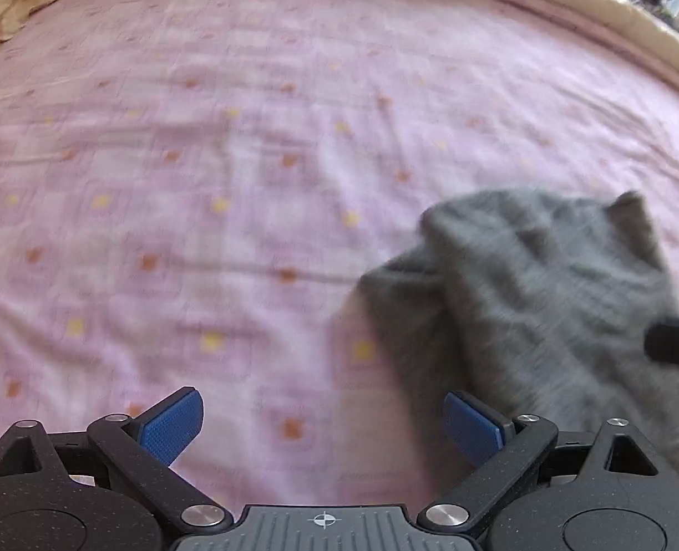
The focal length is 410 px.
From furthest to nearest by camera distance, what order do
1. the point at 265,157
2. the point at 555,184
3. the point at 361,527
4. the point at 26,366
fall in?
the point at 555,184, the point at 265,157, the point at 26,366, the point at 361,527

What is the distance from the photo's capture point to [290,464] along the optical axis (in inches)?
7.43

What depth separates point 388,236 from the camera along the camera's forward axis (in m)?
0.264

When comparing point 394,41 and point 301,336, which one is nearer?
point 301,336

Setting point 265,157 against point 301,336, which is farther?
point 265,157

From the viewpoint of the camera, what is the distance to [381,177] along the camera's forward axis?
0.941 ft

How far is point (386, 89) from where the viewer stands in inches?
13.49

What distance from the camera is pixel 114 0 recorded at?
378 millimetres

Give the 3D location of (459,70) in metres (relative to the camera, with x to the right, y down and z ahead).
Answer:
(0.128, -0.219, 0.387)

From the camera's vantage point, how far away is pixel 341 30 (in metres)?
0.388

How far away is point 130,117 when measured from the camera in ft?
0.904

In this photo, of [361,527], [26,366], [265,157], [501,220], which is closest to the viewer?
[361,527]

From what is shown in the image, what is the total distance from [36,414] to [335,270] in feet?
0.637

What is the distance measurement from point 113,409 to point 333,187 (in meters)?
0.193

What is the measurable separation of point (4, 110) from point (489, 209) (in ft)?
1.371

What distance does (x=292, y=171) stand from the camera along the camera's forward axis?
274mm

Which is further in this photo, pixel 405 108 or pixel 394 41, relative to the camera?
pixel 394 41

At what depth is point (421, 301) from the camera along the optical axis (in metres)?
0.235

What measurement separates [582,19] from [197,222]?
0.795 m

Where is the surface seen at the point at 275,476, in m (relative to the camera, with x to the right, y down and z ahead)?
(-0.031, 0.099, 0.184)

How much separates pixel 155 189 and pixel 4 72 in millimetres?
295

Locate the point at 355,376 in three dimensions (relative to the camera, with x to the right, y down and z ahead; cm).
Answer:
(0.9, 5.4, 21.6)

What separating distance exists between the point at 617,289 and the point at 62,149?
0.409 m
